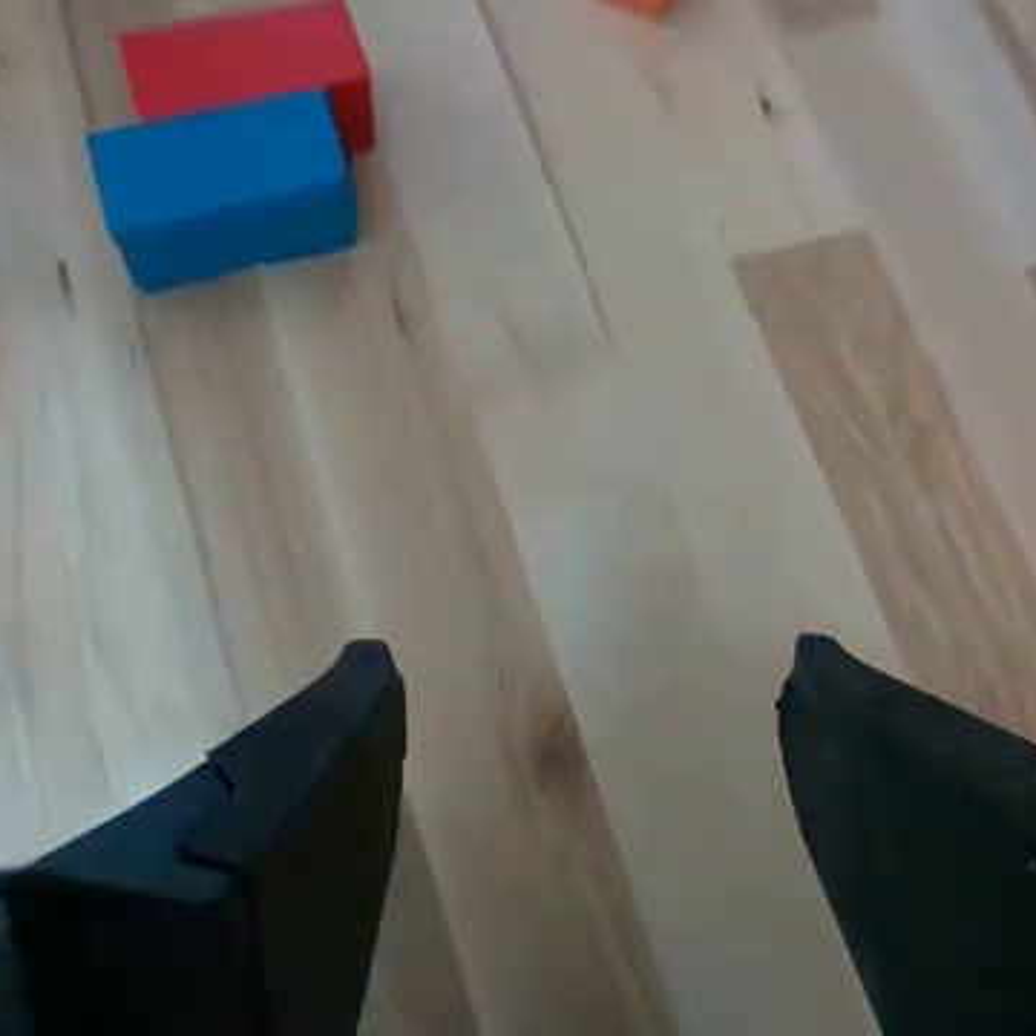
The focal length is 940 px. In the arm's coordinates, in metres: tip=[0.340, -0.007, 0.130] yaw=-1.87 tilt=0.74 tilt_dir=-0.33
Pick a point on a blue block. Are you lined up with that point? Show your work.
Blue block: pixel (223, 182)
Spot straight below the gripper: (536, 801)
Offset right in the image ~ -0.077 m
Offset up in the image ~ 0.142 m
Image right, in the arm's axes = (cos(yaw), sin(yaw)) = (cos(-1.87), sin(-1.87)) = (-0.295, -0.956)
Image up, in the arm's axes = (-sin(yaw), cos(yaw)) = (0.956, -0.295)
Move = offset right * image right + offset up * image up = -0.077 * (-0.295, -0.956) + 0.142 * (0.956, -0.295) = (0.158, 0.032) m
New position = tip + move = (0.340, -0.007) + (0.158, 0.032) = (0.498, 0.025) m
Distance to move = sqrt(0.158**2 + 0.032**2) = 0.161 m
Lined up (within 0.02 m)? 0.161 >= 0.02, so no
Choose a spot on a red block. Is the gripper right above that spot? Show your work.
Red block: pixel (211, 61)
Spot straight below the gripper: (536, 801)
Offset right in the image ~ -0.083 m
Offset up in the image ~ 0.178 m
Image right, in the arm's axes = (cos(yaw), sin(yaw)) = (cos(-1.87), sin(-1.87)) = (-0.295, -0.956)
Image up, in the arm's axes = (-sin(yaw), cos(yaw)) = (0.956, -0.295)
Move = offset right * image right + offset up * image up = -0.083 * (-0.295, -0.956) + 0.178 * (0.956, -0.295) = (0.195, 0.027) m
New position = tip + move = (0.340, -0.007) + (0.195, 0.027) = (0.535, 0.020) m
Distance to move = sqrt(0.195**2 + 0.027**2) = 0.197 m
Lined up (within 0.02 m)? 0.197 >= 0.02, so no
